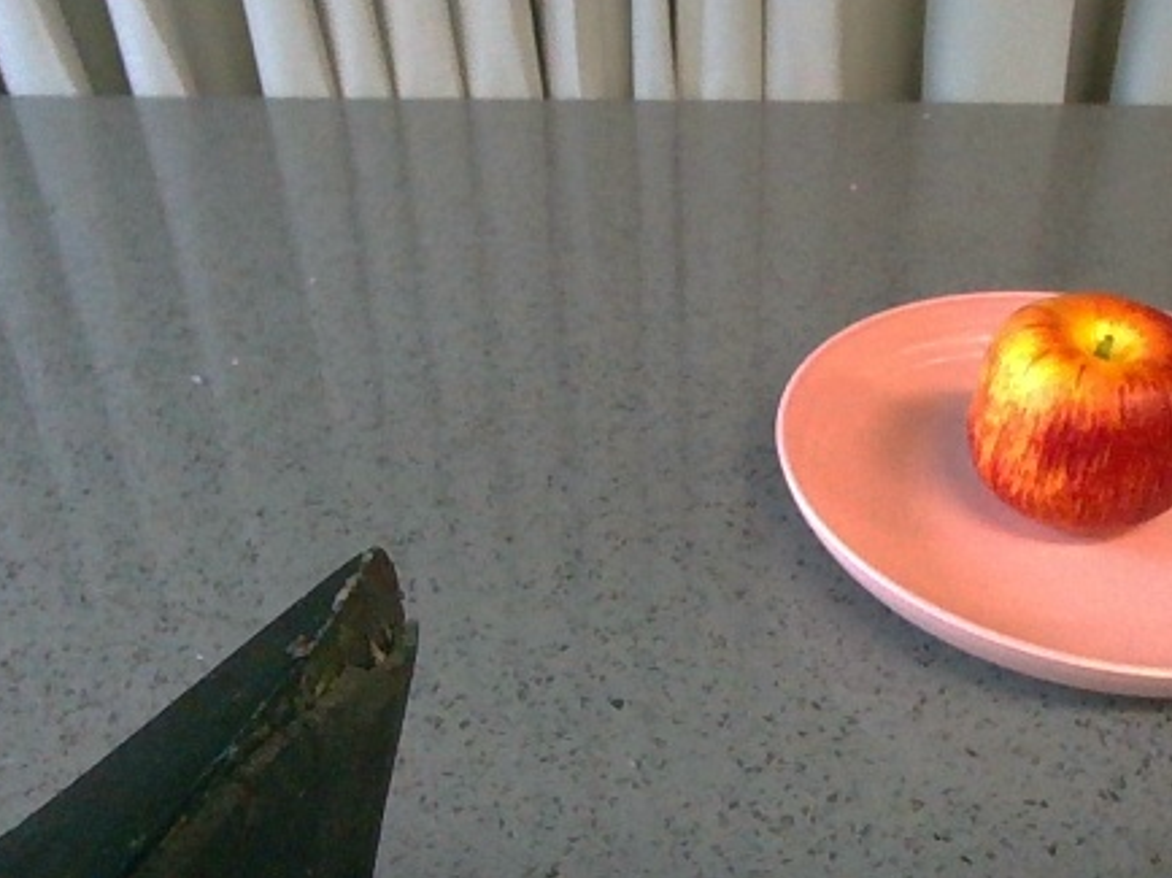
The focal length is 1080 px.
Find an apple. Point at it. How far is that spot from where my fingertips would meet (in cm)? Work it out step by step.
Where the fingertips would meet: at (833, 565), depth ≈ 10.2 cm
Apple: at (1097, 395), depth ≈ 29.6 cm
Forward = object depth - fingertip depth = 29.6 - 10.2 = 19.4 cm
Right of the fingertips ≈ 9.0 cm
Down from the fingertips ≈ -0.5 cm
Straight-line distance = sqrt(forward^2 + right^2 + down^2) = sqrt(19.4^2 + 9.0^2 + (-0.5)^2) = 21.4 cm
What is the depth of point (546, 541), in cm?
33.5
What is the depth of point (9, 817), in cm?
24.7
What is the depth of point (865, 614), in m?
0.305
